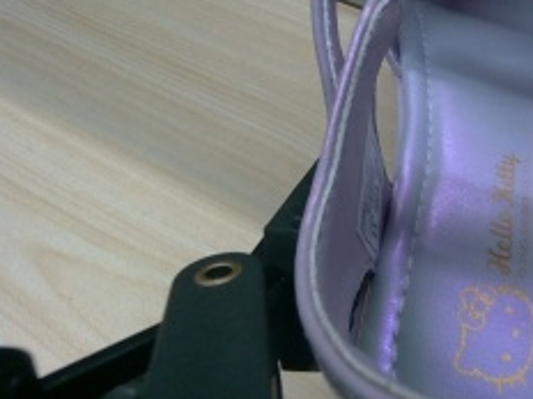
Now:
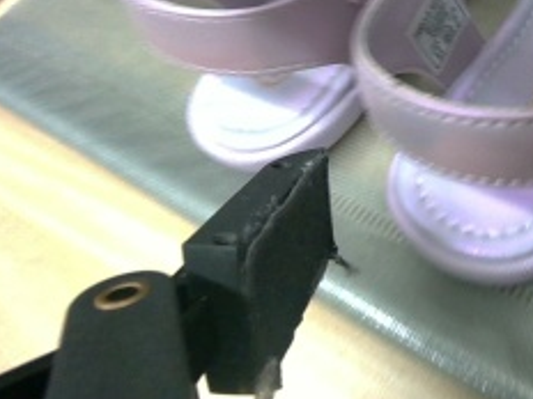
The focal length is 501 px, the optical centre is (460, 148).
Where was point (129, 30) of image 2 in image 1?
out of view
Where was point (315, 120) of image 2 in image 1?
out of view
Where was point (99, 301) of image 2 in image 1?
on the gripper
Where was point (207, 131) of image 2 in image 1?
out of view
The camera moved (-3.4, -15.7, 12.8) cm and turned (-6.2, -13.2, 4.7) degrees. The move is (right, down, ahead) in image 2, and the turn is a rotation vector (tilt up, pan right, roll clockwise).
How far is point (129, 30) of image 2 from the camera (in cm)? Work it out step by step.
Same point in image 1: out of view, so can't triangulate
Depth ≈ 20.2 cm
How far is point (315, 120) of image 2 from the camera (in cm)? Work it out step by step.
Same point in image 1: out of view, so can't triangulate
Depth ≈ 14.3 cm
